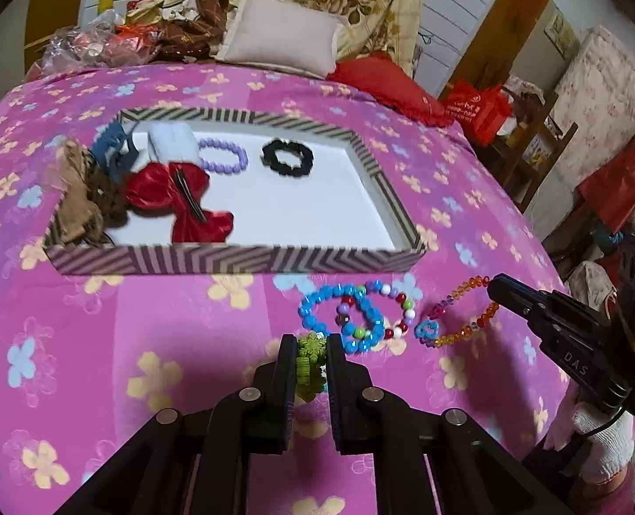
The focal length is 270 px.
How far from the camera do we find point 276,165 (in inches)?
11.66

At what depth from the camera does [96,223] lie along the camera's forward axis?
133 mm

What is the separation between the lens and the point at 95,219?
13.3cm

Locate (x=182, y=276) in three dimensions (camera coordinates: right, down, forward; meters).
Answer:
(-0.103, 0.014, 0.188)

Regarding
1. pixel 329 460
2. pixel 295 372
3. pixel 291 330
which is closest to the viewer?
pixel 295 372

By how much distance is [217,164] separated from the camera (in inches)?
10.91

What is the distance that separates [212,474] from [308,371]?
7.2 cm

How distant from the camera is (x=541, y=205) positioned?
1222 mm

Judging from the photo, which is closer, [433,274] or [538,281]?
[433,274]

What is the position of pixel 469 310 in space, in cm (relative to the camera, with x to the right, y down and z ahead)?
(17.6, 5.9, 27.4)

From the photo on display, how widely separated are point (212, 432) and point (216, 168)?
0.26 m

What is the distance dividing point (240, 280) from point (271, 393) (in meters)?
0.14

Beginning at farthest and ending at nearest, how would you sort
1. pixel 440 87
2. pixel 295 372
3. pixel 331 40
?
pixel 440 87 > pixel 331 40 > pixel 295 372

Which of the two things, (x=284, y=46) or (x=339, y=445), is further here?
(x=284, y=46)

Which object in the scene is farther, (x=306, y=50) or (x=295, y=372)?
(x=306, y=50)

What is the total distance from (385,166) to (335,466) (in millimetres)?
406

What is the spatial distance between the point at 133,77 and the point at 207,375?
632mm

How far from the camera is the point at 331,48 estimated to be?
2.523ft

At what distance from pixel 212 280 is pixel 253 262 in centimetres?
3.6

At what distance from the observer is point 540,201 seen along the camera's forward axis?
120.2 cm

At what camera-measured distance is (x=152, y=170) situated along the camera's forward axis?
0.643ft

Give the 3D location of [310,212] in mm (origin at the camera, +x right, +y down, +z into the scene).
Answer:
(-7, -47, 277)

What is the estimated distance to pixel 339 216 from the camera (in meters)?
0.29
